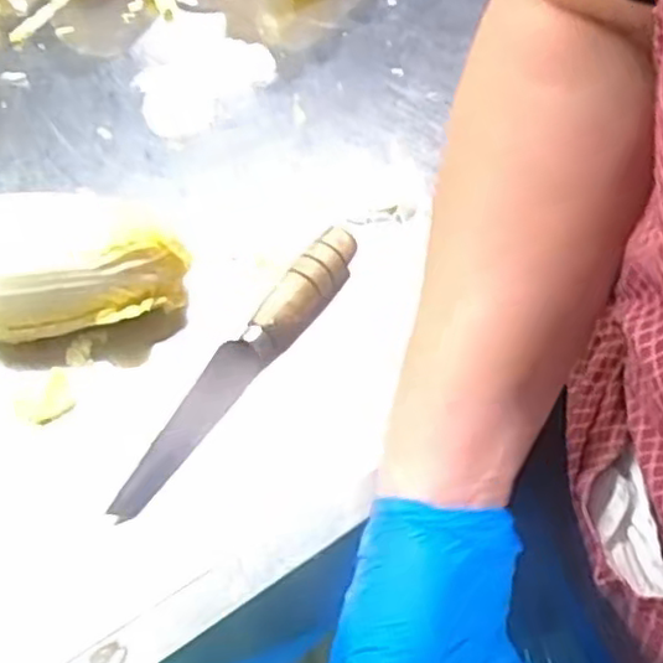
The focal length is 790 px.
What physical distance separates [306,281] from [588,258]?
0.538ft

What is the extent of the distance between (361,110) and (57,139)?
0.694 ft

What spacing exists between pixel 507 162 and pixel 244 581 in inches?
8.51

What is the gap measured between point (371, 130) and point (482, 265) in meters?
0.253

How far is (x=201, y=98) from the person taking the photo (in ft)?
1.775

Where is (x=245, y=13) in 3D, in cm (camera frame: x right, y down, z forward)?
(-6.7, -25.0, 60.2)

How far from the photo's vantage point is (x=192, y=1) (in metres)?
0.595

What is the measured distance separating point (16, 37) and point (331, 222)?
270 mm

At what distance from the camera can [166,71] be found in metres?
0.549

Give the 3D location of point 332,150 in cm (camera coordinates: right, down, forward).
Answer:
(0.1, -12.4, 53.4)

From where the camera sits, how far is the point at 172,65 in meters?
0.552

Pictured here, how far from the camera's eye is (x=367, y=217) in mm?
503

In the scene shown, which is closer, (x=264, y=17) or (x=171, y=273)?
(x=171, y=273)

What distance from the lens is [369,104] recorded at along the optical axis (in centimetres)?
56.1

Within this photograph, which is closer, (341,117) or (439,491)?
(439,491)

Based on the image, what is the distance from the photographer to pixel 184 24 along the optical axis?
571 mm

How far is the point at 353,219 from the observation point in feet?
1.651

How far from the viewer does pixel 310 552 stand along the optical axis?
370mm

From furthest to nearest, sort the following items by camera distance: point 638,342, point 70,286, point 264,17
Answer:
point 264,17 → point 70,286 → point 638,342

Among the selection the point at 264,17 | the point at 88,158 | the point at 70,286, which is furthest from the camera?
the point at 264,17

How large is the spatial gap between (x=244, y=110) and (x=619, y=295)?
313 millimetres

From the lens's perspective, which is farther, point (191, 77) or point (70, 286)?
point (191, 77)

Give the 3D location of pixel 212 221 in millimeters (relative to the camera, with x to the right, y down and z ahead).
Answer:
(-74, -69, 486)
